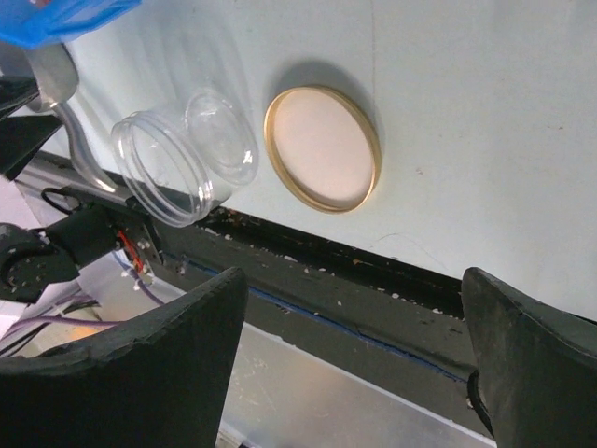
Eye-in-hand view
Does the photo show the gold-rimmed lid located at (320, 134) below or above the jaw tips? Above
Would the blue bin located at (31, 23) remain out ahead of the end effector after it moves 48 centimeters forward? Nope
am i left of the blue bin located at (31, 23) Nope
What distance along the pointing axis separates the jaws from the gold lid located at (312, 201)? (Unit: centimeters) 11.2 centimeters
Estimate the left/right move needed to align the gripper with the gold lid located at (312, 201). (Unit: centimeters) 2.9 centimeters left
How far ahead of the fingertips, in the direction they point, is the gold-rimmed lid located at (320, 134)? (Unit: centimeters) 12.3 centimeters
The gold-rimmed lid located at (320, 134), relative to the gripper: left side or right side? Left
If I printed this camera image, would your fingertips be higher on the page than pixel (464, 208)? Nope
